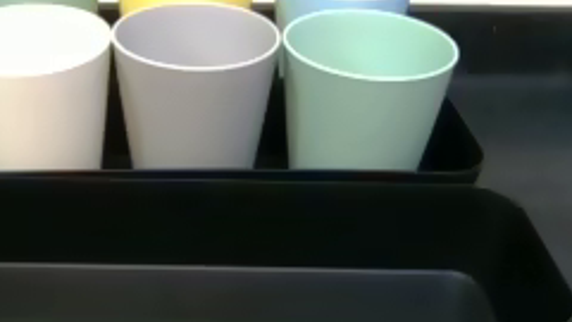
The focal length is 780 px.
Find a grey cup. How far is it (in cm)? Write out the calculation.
Position in the image: (196, 48)
Edge pixels: (120, 87), (268, 87)
Span in the image = 268 - 120 = 148 px
Real span ≈ 6.6 cm
Depth = focal length * real span / span in the image = 780 * 6.6 / 148 = 34.8 cm
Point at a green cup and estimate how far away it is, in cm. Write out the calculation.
Position in the image: (339, 82)
Edge pixels: (287, 89), (446, 89)
Span in the image = 446 - 287 = 159 px
Real span ≈ 6.7 cm
Depth = focal length * real span / span in the image = 780 * 6.7 / 159 = 32.9 cm
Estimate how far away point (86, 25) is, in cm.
36.2
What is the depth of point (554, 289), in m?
0.28
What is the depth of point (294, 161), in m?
0.36
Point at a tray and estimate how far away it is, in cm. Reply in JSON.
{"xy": [32, 285], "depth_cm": 33.8}
